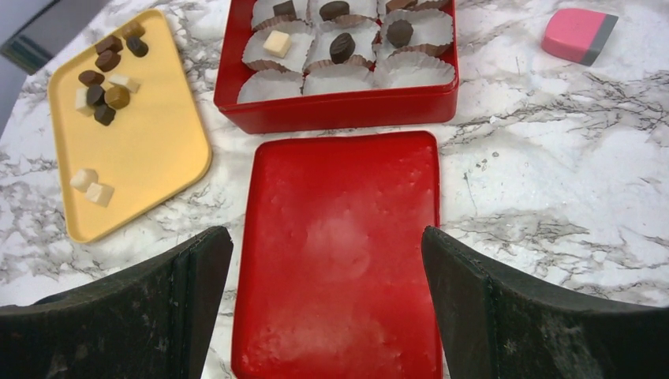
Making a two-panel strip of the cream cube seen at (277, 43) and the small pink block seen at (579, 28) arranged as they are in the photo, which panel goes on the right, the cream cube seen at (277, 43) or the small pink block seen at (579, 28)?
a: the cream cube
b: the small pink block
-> b
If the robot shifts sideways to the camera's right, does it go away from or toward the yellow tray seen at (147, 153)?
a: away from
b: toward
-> a
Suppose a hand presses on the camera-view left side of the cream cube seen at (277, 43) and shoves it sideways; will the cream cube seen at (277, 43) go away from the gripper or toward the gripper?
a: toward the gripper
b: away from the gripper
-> a
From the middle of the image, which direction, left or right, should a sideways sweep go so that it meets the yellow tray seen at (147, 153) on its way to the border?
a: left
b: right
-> a
